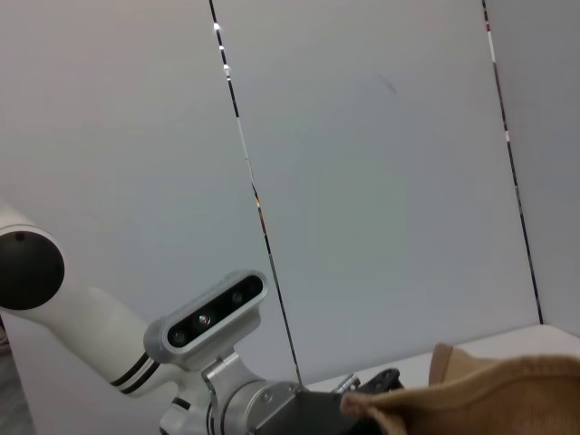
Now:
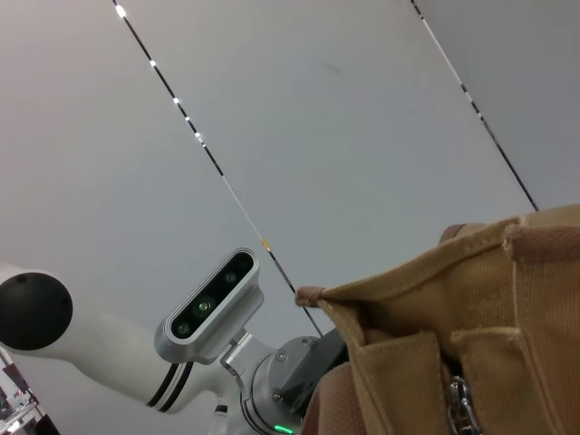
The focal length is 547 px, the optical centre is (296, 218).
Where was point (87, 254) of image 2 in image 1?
[88, 187]
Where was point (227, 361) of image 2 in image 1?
[208, 375]
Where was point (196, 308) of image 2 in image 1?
[196, 319]
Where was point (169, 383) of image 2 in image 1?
[138, 370]
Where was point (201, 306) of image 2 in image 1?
[201, 319]
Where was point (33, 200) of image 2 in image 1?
[51, 118]
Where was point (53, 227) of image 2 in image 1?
[63, 150]
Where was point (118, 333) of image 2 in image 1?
[106, 304]
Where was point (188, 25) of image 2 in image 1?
out of view
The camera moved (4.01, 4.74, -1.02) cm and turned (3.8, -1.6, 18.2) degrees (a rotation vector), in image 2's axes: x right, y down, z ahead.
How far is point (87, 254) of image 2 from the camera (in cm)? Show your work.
Match in image 1: (88, 187)
Lens distortion: small
Corrected for the turn = (88, 187) rotated by (-3.8, 1.6, -18.2) degrees = (111, 286)
Disparity in y = 286 − 254 = 32 px
Pixels from centre = 286 − 218 = 68 px
Depth = (focal length × move down − pixels from centre × move ahead) ÷ disparity = (547 × 4.74 − 68 × (-1.02)) ÷ 32 = (2592.78 − (-69.36)) ÷ 32 = 2662.14 ÷ 32 = 83.2 cm
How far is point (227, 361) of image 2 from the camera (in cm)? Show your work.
Match in image 1: (208, 375)
Lens distortion: small
Corrected for the turn = (208, 375) rotated by (-3.8, 1.6, -18.2) degrees = (282, 432)
Disparity in y = 432 − 361 = 71 px
Pixels from centre = 432 − 218 = 214 px
Depth = (focal length × move down − pixels from centre × move ahead) ÷ disparity = (547 × 4.74 − 214 × (-1.02)) ÷ 71 = (2592.78 − (-218.28)) ÷ 71 = 2811.06 ÷ 71 = 39.6 cm
